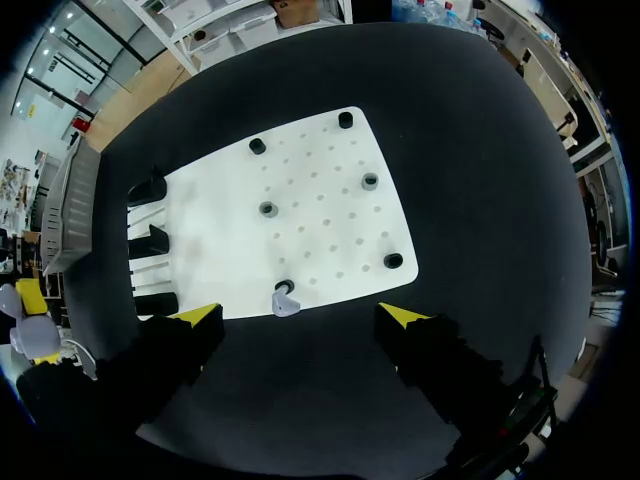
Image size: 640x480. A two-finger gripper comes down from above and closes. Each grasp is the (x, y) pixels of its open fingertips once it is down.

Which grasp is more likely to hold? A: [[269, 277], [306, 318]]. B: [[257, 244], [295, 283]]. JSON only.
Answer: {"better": "A", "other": "finger_hits_object"}

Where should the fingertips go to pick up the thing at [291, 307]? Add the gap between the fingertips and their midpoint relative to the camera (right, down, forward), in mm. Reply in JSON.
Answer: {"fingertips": [[270, 309], [310, 280]], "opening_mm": 37, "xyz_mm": [-12, 44, 147]}

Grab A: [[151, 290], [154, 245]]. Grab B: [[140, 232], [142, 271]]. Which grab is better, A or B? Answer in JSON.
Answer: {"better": "B", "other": "finger_hits_object"}

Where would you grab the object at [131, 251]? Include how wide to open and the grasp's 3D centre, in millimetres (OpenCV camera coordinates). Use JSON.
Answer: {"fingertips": [[151, 222], [156, 272]], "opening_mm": 54, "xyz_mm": [-159, 14, 177]}

